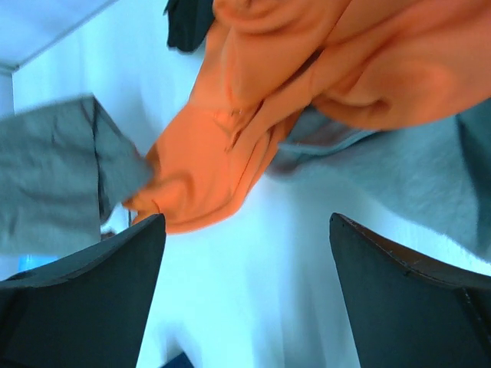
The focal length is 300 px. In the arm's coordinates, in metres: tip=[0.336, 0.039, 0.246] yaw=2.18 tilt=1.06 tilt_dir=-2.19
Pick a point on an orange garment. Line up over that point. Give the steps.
Orange garment: at (307, 84)
Going straight down, the gripper lands at: (352, 213)
Offset right in the image ≈ -0.002 m
Offset up in the image ≈ 0.107 m
Image right, in the arm's axes = (cos(yaw), sin(yaw)) = (cos(2.18), sin(2.18)) = (-0.572, 0.820)
Image up, in the arm's axes = (-sin(yaw), cos(yaw)) = (-0.820, -0.572)
Move = offset right × image right + offset up × image up = -0.002 × (-0.572, 0.820) + 0.107 × (-0.820, -0.572) = (-0.087, -0.063) m
New position = tip + move = (0.336, 0.039) + (-0.087, -0.063) = (0.249, -0.024) m
Length of the move = √((-0.087)² + (-0.063)²) = 0.107 m
Lined up to begin with (within 0.02 m)? 0.107 ≥ 0.02, so no
